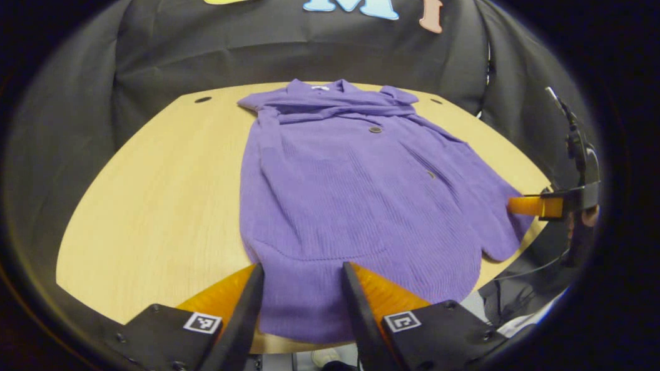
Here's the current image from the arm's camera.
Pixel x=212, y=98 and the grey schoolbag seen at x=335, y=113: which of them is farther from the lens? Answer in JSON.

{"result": null}

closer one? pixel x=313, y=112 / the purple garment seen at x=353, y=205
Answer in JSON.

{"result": "purple garment seen at x=353, y=205"}

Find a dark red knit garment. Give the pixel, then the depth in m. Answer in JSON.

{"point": null, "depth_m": null}

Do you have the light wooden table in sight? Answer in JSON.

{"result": true}

